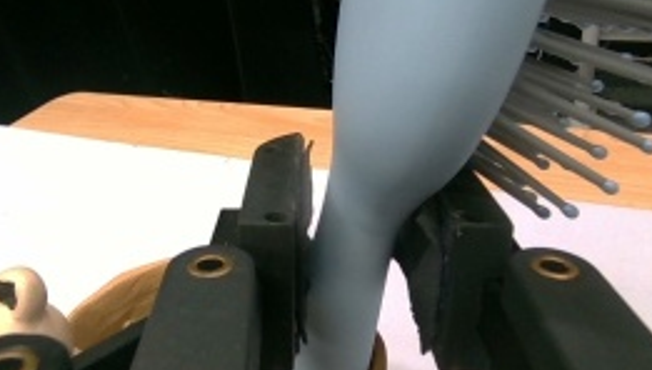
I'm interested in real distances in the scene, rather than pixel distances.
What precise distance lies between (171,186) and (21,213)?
89 millimetres

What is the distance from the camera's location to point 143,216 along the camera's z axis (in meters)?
0.290

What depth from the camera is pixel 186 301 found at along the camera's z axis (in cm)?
6.6

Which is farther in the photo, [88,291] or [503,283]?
[88,291]

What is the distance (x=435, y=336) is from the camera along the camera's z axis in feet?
0.274

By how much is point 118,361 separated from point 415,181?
0.154ft

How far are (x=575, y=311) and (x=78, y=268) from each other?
0.248m

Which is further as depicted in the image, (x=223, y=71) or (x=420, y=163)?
(x=223, y=71)

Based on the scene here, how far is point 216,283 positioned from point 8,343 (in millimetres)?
24

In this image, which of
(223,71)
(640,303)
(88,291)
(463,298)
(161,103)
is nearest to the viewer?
(463,298)

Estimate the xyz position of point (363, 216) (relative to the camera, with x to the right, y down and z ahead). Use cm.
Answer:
(0.6, 0.5, 8.6)

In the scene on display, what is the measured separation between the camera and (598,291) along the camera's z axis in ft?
0.226

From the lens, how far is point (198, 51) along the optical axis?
1311 mm

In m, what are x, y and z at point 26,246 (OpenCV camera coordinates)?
(-0.159, 0.032, 0.283)

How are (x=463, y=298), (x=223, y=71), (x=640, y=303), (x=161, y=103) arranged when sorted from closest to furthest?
(x=463, y=298) < (x=640, y=303) < (x=161, y=103) < (x=223, y=71)

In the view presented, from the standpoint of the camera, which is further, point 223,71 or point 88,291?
point 223,71

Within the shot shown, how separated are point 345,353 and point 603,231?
0.569ft

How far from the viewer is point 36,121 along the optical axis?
0.463 m

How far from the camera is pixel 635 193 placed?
27.2 centimetres

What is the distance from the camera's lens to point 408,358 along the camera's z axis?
0.192 meters

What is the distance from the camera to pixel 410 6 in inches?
2.66

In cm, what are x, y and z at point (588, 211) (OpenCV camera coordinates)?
(11.3, 1.1, 23.9)

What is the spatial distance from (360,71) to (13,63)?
1302mm
